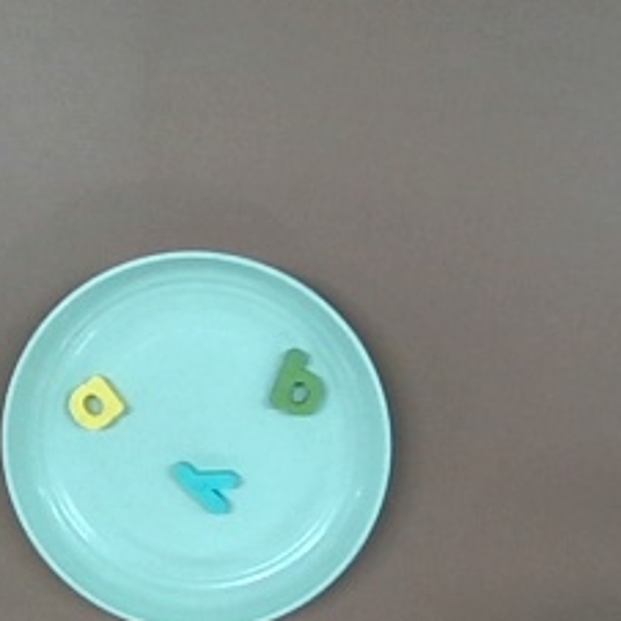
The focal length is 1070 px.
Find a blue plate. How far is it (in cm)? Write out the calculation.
Position in the image: (196, 408)
Endpoints: (110, 270), (282, 615)
Size in pixels = √((282 - 110)² + (615 - 270)²) = 385 px
Actual size ≈ 19.8 cm
Distance from the camera = focal length · actual size / size in pixels = 1070 · 19.8 / 385 = 55.0 cm
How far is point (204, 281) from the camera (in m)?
0.538
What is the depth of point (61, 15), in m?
0.527
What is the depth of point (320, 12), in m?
0.523
